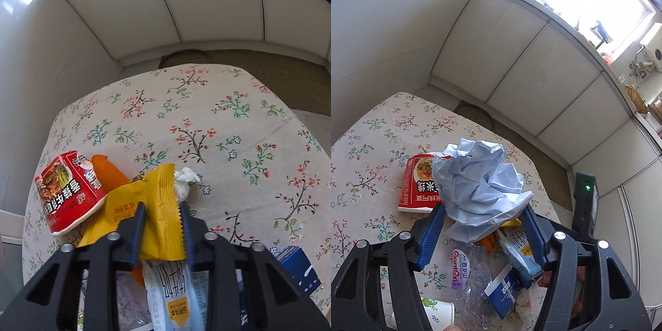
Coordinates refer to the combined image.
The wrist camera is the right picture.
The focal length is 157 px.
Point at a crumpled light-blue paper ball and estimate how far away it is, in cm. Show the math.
Pixel: (478, 183)
Edges: (449, 144), (497, 228)
Size in pixels = sqrt((497 - 449)**2 + (228 - 144)**2) = 97 px
Real size ~ 6.9 cm
Depth = focal length * real size / size in pixels = 157 * 6.9 / 97 = 11.2 cm
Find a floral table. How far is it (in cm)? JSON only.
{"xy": [356, 157], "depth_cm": 21.2}
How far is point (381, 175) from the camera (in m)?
0.226
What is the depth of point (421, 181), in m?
0.213
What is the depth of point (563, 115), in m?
0.829
